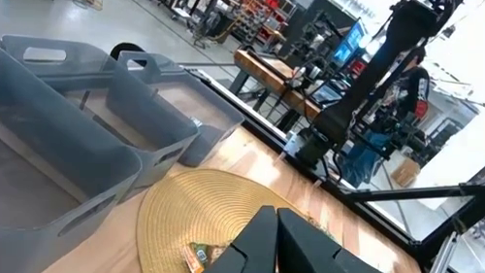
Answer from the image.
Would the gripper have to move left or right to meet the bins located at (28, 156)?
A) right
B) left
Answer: B
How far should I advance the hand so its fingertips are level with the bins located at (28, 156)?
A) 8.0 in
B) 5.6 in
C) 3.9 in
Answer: A
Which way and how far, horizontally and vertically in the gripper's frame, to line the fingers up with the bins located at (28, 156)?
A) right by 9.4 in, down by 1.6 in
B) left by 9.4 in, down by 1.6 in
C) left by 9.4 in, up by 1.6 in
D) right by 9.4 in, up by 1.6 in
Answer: B
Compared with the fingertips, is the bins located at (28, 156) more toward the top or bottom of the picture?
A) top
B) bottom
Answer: A
